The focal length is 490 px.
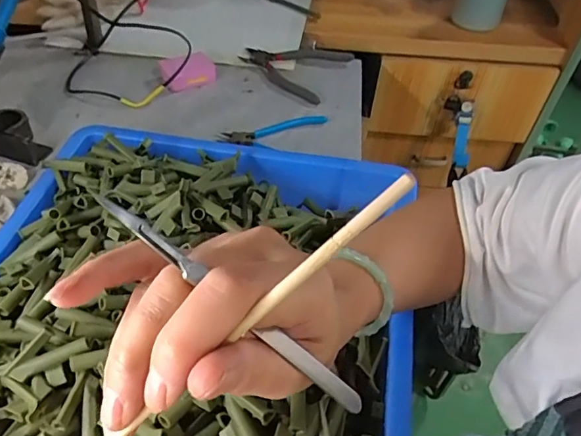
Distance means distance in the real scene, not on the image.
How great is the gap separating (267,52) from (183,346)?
77.5cm

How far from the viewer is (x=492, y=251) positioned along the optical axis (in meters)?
0.345

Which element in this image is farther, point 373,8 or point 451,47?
point 373,8

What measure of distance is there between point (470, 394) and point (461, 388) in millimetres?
25

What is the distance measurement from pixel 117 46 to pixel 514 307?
2.534ft

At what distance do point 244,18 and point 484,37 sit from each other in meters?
0.436

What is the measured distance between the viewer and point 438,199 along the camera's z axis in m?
0.382

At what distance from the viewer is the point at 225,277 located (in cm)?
15.3

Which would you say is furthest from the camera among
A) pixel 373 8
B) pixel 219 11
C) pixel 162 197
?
pixel 373 8

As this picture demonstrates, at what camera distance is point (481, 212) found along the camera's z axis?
35.0 centimetres

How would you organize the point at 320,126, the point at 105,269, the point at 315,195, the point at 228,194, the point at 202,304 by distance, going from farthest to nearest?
1. the point at 320,126
2. the point at 315,195
3. the point at 228,194
4. the point at 105,269
5. the point at 202,304

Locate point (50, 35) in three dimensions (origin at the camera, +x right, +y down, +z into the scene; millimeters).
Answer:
(-426, -321, 867)

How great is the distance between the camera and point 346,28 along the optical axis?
933mm

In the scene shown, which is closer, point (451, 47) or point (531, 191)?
point (531, 191)

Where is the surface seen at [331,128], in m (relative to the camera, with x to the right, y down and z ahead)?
(0.058, -0.128, 0.724)

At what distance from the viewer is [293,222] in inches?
18.21

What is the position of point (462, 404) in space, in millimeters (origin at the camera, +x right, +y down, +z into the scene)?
(424, 463, 1205)

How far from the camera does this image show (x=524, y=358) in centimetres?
32.4

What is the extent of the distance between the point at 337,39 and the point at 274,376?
82.4 cm

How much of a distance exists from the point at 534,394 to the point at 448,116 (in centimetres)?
74.6

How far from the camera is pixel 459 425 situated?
3.902 ft

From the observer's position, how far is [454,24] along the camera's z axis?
990 mm

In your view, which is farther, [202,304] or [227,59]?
[227,59]
